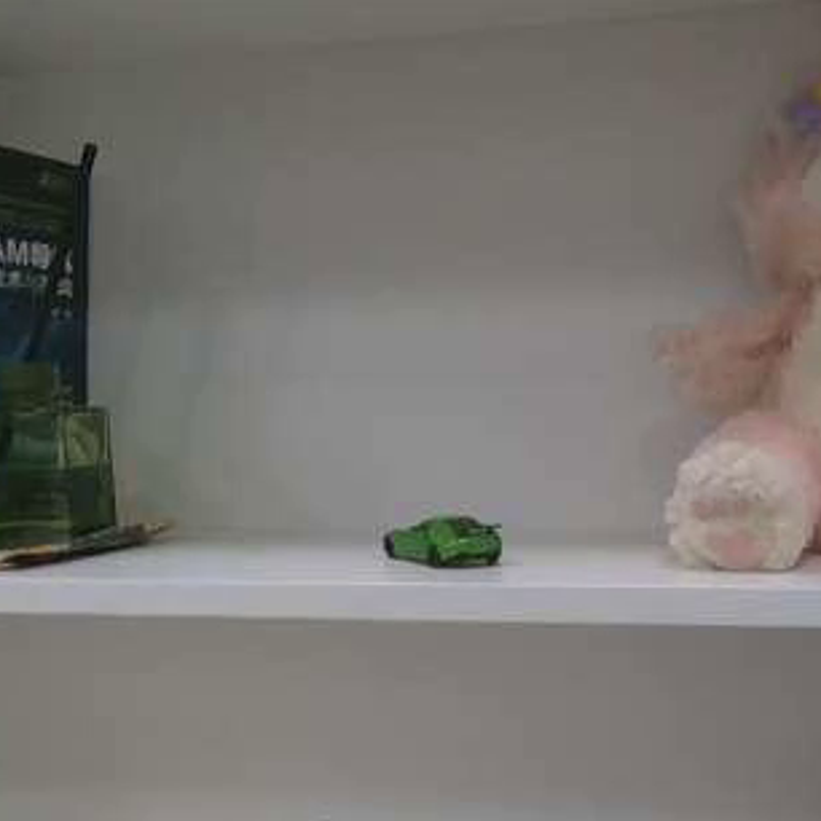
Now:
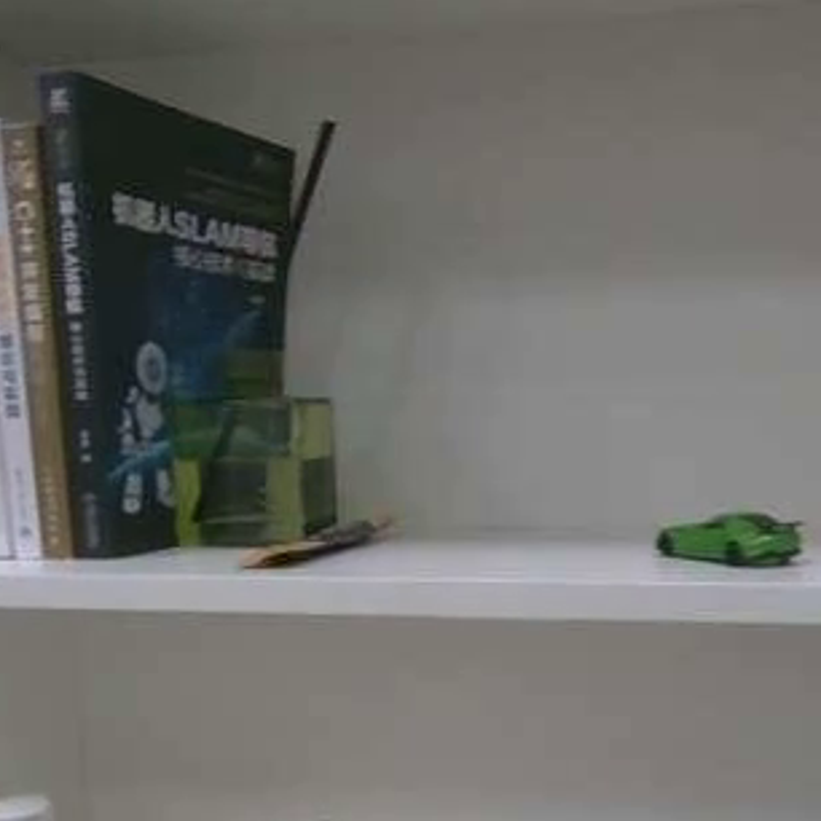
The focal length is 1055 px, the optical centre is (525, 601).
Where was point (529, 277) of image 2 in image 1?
[311, 290]
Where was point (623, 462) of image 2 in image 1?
[403, 467]
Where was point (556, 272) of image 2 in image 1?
[335, 285]
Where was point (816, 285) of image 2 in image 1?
[575, 297]
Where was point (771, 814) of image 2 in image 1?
[553, 805]
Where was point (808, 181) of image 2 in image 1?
[564, 197]
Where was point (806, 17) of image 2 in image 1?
[556, 41]
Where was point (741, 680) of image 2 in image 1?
[520, 676]
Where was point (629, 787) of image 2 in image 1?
[420, 780]
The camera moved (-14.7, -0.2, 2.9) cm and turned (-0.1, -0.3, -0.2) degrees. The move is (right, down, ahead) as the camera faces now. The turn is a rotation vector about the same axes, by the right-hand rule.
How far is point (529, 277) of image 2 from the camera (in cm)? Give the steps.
Same point in image 1: (311, 290)
Lens distortion: small
Without the rotation = (311, 290) rotated by (0.1, 0.3, 0.2) degrees = (318, 288)
Shift in x = 318 − 529 = -211 px
Pixels from centre = 318 − 525 = -207 px
Depth = (focal length × move right − pixels from centre × move ahead) ÷ shift = (1055 × (-14.7) − (-207) × 2.9) ÷ (-211) = (-15508.5 − (-600.3)) ÷ (-211) = -14908.2 ÷ (-211) = 70.7 cm
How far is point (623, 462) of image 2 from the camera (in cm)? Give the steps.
Same point in image 1: (403, 467)
Lens distortion: small
Without the rotation = (403, 467) rotated by (0.1, 0.3, 0.2) degrees = (409, 465)
Shift in x = 409 − 623 = -214 px
Pixels from centre = 409 − 525 = -116 px
Depth = (focal length × move right − pixels from centre × move ahead) ÷ shift = (1055 × (-14.7) − (-116) × 2.9) ÷ (-214) = (-15508.5 − (-336.4)) ÷ (-214) = -15172.1 ÷ (-214) = 70.9 cm
